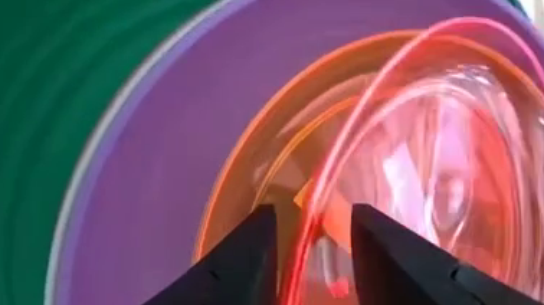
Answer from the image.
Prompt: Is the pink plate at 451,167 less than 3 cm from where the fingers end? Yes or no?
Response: no

